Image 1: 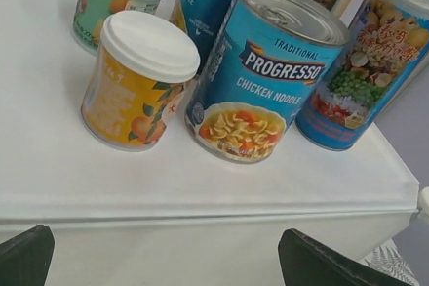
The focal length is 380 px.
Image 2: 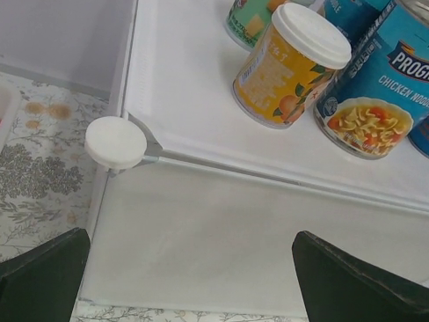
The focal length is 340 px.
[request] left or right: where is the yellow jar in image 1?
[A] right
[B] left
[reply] B
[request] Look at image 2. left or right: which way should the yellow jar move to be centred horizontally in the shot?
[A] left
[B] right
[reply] A
